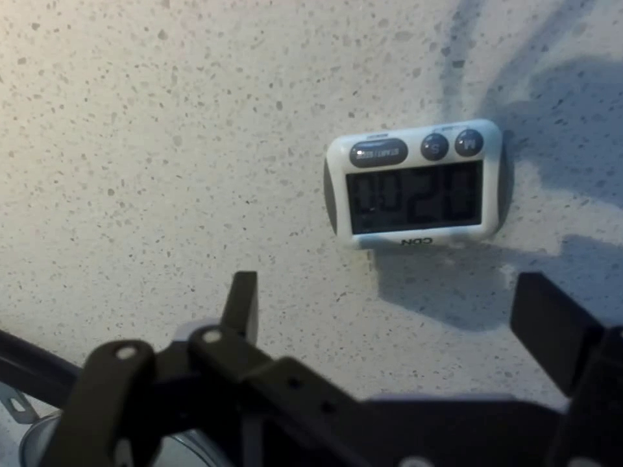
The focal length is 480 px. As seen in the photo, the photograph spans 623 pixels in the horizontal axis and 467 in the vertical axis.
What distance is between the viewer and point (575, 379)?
0.422 ft

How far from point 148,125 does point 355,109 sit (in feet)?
0.35

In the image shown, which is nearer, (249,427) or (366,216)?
(249,427)

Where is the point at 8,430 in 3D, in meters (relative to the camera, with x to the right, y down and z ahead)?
(-0.250, 0.162, 0.382)

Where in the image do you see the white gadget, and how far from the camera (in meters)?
(338, 194), 0.237 meters

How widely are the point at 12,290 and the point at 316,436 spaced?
0.30 m

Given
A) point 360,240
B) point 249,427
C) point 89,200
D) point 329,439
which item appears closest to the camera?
point 329,439

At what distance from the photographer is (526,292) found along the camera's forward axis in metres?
0.15

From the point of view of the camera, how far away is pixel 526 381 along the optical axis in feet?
1.00

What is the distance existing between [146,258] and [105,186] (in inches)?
1.95

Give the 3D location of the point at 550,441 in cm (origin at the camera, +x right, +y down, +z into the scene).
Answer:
(3.9, 3.4, 7.9)

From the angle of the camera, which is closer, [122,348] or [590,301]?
[122,348]

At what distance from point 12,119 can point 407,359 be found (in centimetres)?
26.9

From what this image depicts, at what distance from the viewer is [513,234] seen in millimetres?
257

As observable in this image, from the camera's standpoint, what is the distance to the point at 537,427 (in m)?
0.09

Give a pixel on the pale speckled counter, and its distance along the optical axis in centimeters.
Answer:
(134, 162), 25.5 centimeters

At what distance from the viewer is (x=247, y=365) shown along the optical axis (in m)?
0.10

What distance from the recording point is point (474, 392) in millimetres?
314

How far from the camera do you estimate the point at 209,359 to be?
0.10m
